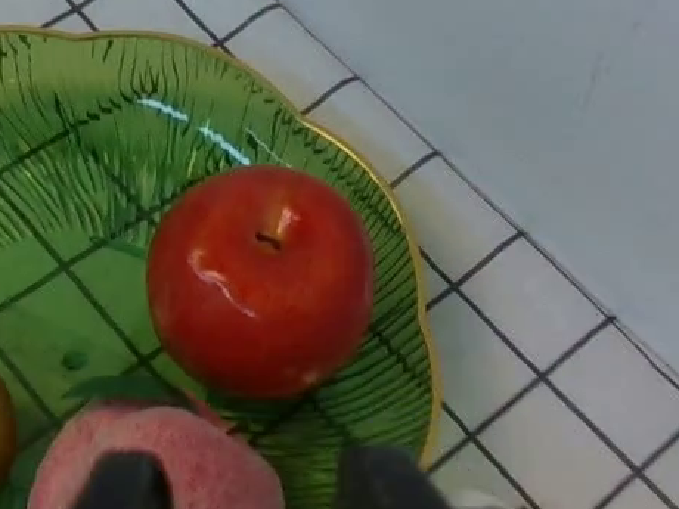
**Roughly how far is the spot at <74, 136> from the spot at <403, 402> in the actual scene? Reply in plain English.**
Around 16.5 centimeters, point to point.

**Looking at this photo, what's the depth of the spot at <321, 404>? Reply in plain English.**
Roughly 48.3 centimeters from the viewpoint.

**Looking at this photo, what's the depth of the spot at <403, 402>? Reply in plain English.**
47.0 centimeters.

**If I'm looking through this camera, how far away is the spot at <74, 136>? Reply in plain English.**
About 51.5 centimeters from the camera.

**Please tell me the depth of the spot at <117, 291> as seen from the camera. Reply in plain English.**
It's 49.4 centimeters away.

